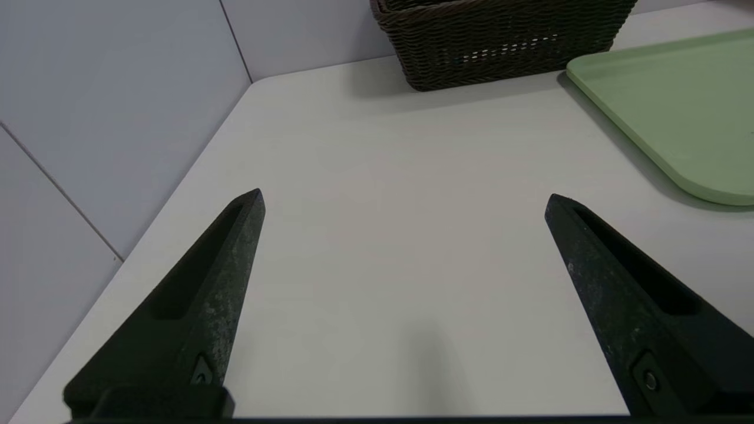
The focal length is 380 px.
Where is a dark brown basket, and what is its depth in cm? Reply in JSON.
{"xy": [467, 42], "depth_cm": 40.5}
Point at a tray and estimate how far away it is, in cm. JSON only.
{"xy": [671, 89], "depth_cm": 36.2}
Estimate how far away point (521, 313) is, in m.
0.211
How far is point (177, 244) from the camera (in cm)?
31.8
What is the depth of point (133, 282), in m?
0.291
